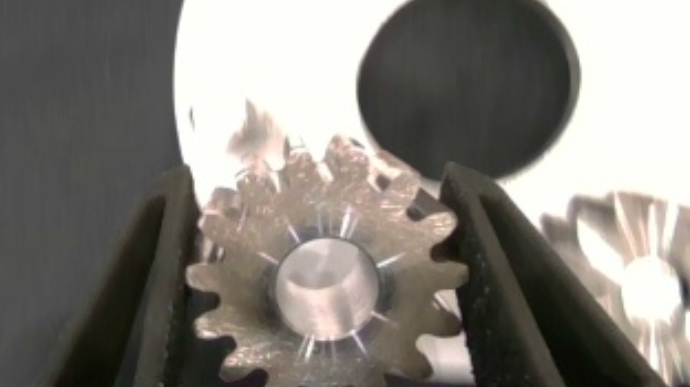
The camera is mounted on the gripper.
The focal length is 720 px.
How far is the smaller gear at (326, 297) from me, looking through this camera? About 103 mm
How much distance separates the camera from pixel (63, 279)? About 185 mm
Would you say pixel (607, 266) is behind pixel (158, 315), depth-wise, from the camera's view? Yes
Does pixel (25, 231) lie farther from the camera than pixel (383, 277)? Yes
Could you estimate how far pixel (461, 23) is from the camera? About 178 mm
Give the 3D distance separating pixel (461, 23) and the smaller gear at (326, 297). About 98 mm
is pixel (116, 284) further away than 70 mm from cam Yes
